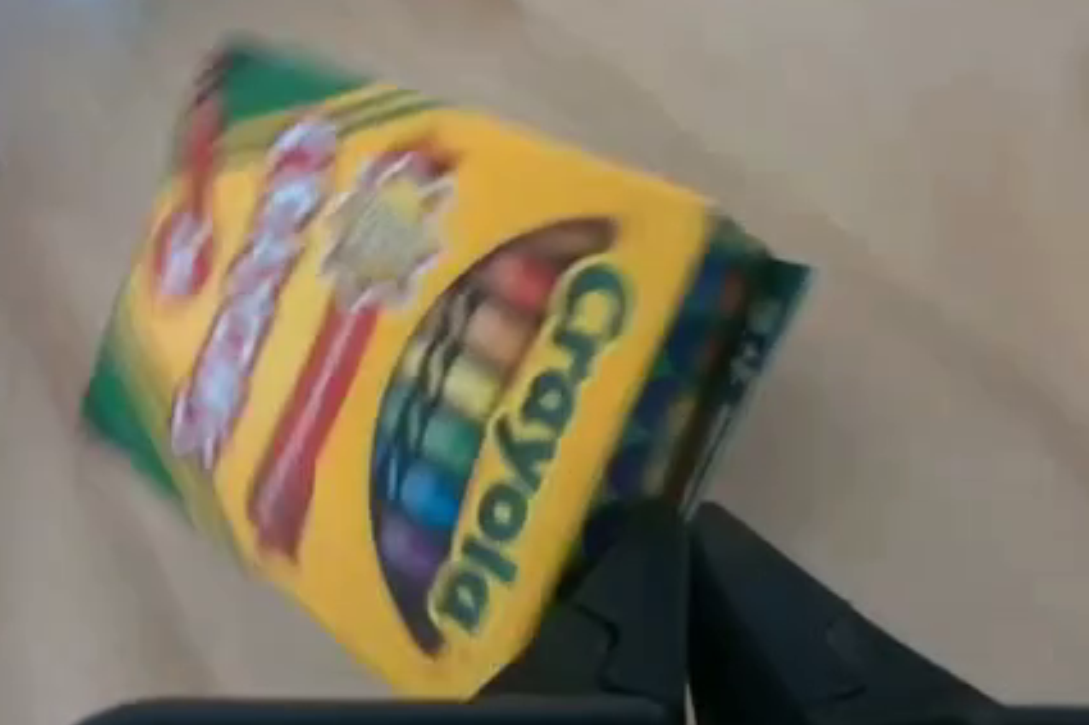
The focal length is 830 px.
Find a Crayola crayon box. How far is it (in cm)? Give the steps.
Position in the image: (449, 324)
Opposite edges: (287, 588), (529, 133)
Apparent size = sqrt((529 - 287)**2 + (588 - 133)**2) = 515 px
Physical size ~ 6.9 cm
Depth = focal length * physical size / apparent size = 830 * 6.9 / 515 = 11.1 cm
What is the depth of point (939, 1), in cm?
15.7
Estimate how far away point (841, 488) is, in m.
0.13
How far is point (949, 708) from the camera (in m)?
0.06
